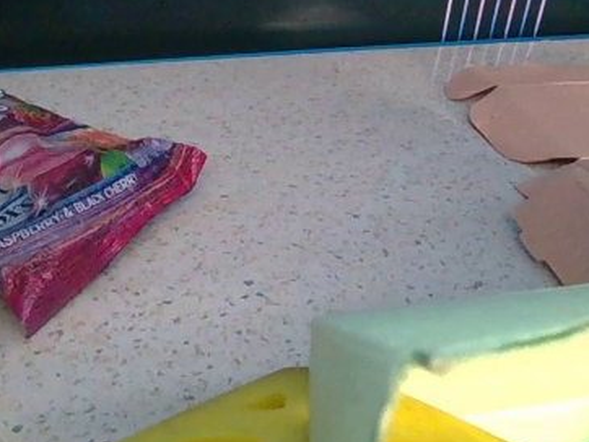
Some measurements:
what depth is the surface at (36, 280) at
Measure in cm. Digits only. 25.7
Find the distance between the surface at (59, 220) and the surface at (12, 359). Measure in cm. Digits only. 5.8
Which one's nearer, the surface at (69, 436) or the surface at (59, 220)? surface at (69, 436)
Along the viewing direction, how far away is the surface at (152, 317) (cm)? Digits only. 27.2
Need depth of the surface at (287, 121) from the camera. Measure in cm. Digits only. 42.3
